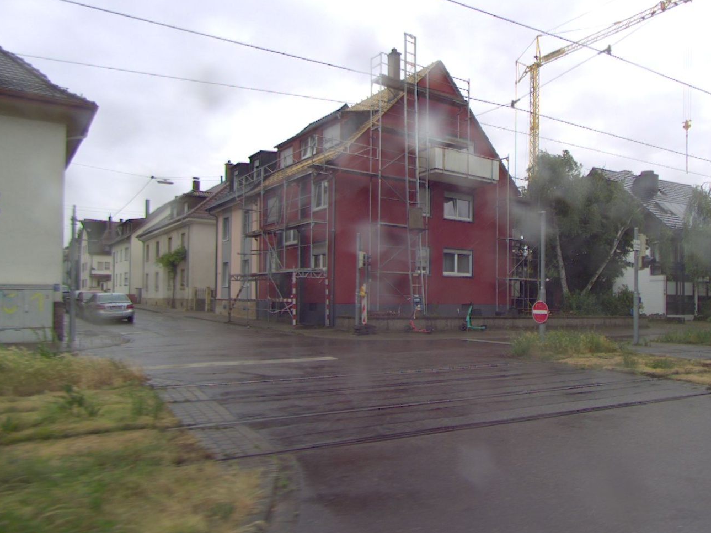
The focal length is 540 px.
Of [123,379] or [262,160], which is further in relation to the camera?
[262,160]

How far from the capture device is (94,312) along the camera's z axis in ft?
88.6

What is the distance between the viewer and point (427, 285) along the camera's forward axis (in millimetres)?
25854

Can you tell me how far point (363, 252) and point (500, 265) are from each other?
34.8ft

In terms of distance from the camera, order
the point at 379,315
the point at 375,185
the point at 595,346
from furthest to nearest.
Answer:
the point at 375,185, the point at 379,315, the point at 595,346

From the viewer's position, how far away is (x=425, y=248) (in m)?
25.9

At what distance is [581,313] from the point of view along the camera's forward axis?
26.9 metres

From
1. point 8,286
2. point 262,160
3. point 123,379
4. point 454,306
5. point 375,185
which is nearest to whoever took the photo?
point 123,379

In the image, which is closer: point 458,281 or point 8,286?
point 8,286

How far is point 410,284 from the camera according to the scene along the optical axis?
25291 mm

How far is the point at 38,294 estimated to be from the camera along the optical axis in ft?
54.4

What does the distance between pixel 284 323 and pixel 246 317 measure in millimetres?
5108

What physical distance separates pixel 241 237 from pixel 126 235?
1545 inches

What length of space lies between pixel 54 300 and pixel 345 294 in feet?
34.8

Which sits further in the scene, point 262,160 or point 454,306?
point 262,160

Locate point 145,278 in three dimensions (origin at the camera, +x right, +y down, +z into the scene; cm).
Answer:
(-2061, 121, 5593)

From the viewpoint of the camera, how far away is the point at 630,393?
25.5ft

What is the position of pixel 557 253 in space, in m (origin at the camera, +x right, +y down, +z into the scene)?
(10.92, -0.69, 28.48)

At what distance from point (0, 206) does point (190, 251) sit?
25.6 m

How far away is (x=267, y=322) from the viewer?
24102mm

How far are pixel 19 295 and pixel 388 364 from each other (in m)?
11.5

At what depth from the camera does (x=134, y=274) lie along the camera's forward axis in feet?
208

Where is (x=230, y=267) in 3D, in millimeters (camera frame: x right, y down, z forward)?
(-7624, 48, 34393)
